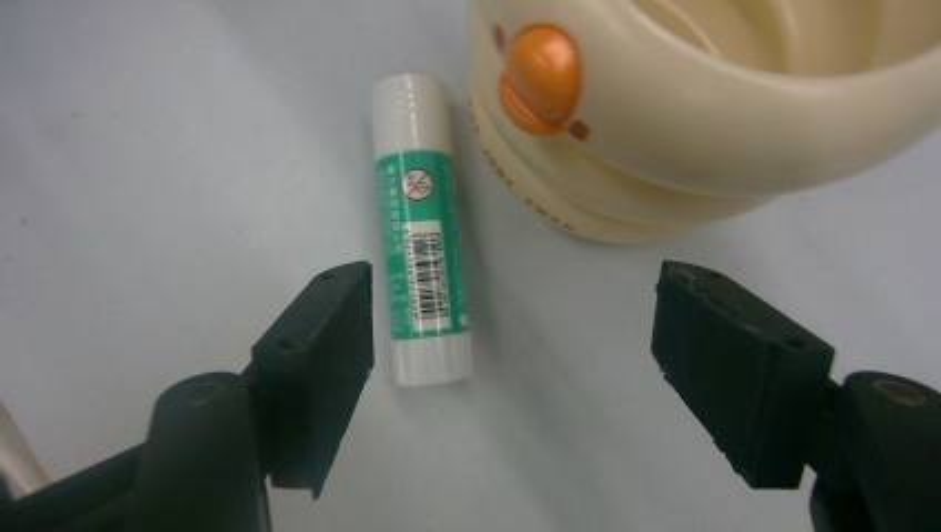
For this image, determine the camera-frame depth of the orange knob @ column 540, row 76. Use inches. It's roughly 3.1 in from the lens.
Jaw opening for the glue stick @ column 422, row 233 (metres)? Something like 0.023 m.
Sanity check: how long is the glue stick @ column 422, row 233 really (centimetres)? Around 9.5 cm long.
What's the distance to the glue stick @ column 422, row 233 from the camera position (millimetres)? I'd estimate 144 mm.
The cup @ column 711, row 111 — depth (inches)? Estimated at 2.9 in.
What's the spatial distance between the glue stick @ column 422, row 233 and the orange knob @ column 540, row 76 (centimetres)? Just about 7.4 cm.
